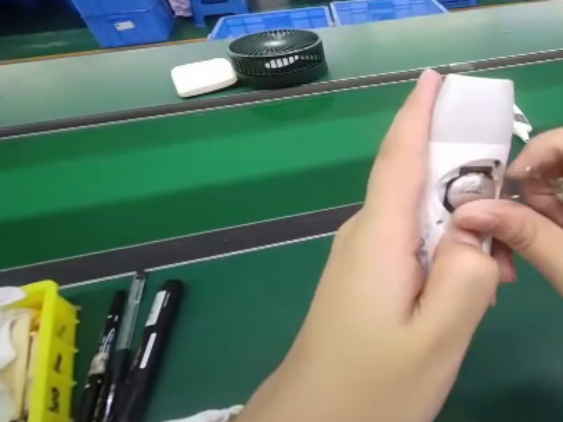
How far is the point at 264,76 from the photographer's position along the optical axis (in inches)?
28.88

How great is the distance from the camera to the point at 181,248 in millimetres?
483

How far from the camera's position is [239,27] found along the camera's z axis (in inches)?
62.99

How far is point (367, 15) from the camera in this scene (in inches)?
60.97

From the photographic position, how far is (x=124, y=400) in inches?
16.13

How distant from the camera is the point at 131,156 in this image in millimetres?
662

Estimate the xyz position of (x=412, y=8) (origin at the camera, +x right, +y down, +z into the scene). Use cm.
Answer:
(50.4, -107.2, 151.1)

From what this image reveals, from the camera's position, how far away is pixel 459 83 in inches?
5.22

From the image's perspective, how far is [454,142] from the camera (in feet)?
0.457

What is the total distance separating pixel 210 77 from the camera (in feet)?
2.513

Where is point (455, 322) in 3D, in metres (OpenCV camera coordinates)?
(0.050, 0.042, 0.134)

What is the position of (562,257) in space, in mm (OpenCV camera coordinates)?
(92, 22, 139)

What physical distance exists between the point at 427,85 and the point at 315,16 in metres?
1.730
